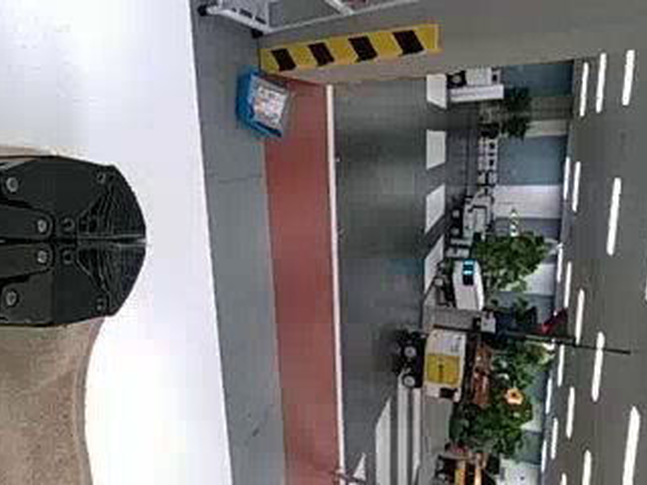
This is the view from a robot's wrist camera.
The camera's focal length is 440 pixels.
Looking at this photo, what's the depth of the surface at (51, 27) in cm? 27.5 centimetres
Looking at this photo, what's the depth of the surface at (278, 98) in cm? 192.4 centimetres
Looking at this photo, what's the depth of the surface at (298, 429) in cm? 265.3 centimetres
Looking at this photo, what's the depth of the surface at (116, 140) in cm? 32.7 centimetres
